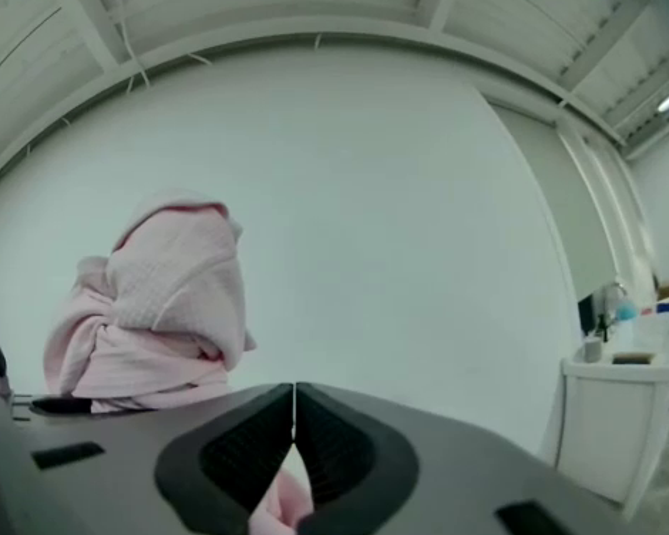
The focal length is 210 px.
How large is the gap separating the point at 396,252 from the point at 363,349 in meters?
0.307

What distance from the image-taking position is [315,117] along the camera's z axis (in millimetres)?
765

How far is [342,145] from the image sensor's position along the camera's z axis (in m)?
0.743

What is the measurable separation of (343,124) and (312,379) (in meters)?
0.912

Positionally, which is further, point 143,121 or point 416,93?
point 416,93

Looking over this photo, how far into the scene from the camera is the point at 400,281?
647mm

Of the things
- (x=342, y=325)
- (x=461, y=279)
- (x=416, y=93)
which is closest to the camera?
(x=342, y=325)

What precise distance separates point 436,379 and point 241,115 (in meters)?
1.194

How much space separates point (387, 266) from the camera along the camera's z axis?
0.651m

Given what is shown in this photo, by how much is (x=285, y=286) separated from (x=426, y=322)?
43.4cm

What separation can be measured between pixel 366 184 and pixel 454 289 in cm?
45.2

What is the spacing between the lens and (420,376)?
0.587 m

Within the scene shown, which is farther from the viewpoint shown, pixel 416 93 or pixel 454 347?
pixel 416 93

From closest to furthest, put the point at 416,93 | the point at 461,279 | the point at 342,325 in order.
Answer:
the point at 342,325, the point at 461,279, the point at 416,93

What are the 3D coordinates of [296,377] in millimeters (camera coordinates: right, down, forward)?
(-96, 302, 536)

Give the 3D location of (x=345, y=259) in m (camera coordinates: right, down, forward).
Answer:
(0.032, -0.023, 0.636)

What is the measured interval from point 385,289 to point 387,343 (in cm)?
15.6

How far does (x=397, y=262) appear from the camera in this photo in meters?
0.660

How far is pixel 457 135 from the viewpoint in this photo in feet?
2.834

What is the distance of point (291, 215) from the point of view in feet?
2.111

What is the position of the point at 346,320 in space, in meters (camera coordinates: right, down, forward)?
(0.036, 0.150, 0.594)

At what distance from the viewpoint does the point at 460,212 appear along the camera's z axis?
750 mm

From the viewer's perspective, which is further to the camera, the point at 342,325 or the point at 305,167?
the point at 305,167
